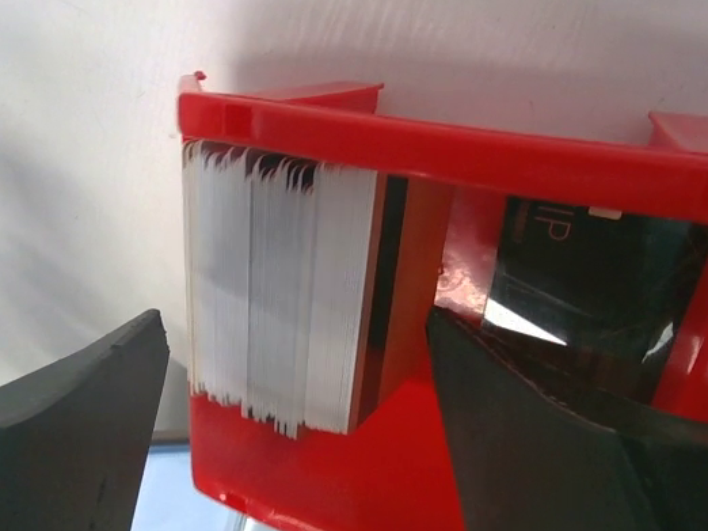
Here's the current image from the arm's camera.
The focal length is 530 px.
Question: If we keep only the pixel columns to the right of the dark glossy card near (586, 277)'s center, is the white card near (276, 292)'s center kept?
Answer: No.

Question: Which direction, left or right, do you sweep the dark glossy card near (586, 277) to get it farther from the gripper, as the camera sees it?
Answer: Right.

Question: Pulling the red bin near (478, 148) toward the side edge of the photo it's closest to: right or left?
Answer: Right.

